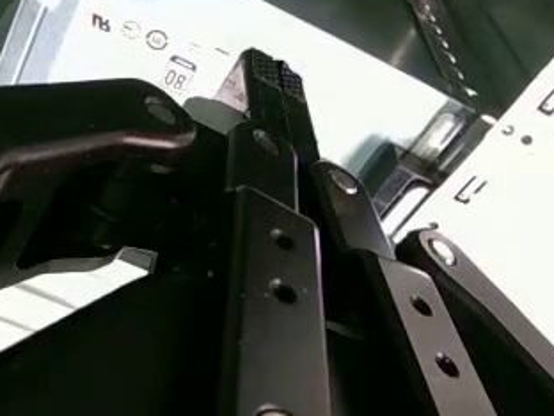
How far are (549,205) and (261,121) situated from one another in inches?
14.14

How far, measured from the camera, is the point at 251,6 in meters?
0.20

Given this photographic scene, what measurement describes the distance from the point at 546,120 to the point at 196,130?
12.6 cm

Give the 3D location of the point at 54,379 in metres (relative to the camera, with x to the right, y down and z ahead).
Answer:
(-0.022, 0.017, 0.069)

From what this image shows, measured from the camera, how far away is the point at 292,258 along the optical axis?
92 millimetres

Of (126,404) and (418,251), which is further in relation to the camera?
(418,251)

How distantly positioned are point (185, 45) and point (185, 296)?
13.2cm

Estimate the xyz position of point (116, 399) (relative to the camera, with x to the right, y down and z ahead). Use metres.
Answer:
(-0.016, 0.019, 0.071)

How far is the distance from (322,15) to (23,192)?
143 mm

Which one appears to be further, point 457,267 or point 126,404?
point 457,267

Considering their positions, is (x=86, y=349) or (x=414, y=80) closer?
(x=86, y=349)

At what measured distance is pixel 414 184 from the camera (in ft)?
0.74

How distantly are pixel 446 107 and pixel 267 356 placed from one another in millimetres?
163

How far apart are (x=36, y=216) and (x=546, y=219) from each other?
1.359 feet

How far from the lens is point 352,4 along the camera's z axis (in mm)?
237

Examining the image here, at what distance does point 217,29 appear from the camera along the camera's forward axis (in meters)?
0.20

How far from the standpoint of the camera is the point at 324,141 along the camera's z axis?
0.23m

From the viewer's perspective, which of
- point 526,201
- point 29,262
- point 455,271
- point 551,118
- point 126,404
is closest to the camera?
point 126,404

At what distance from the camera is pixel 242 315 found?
7.7cm

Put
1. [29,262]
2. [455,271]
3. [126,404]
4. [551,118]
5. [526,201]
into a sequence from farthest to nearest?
1. [526,201]
2. [551,118]
3. [455,271]
4. [29,262]
5. [126,404]

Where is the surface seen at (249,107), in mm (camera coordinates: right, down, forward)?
(-6, -20, 139)

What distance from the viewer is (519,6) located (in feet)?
0.82

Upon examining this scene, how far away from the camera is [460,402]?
8.2cm
